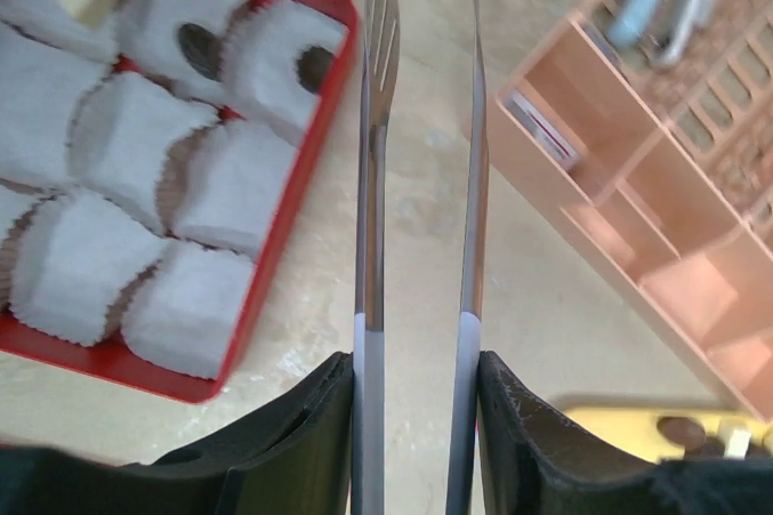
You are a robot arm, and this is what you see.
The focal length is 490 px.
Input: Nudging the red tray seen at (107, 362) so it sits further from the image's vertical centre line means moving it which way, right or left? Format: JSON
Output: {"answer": "left"}
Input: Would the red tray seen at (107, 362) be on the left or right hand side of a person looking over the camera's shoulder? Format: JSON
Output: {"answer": "left"}
